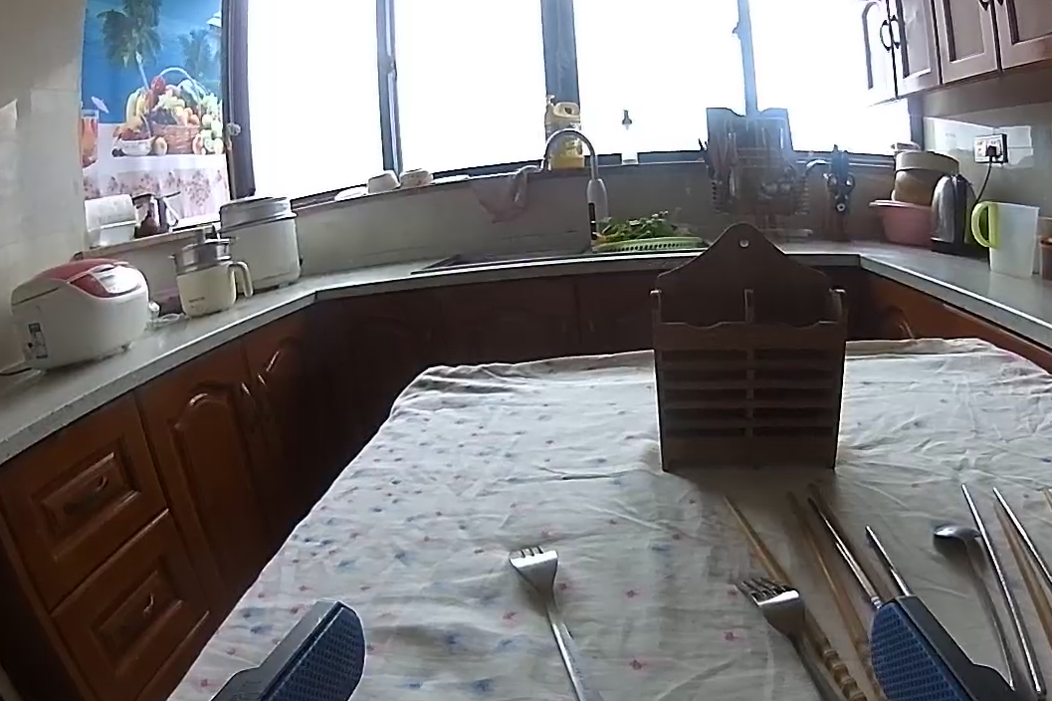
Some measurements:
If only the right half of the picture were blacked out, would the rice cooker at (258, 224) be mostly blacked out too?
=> no
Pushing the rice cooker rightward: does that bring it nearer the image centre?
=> yes
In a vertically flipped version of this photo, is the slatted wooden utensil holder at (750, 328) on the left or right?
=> right
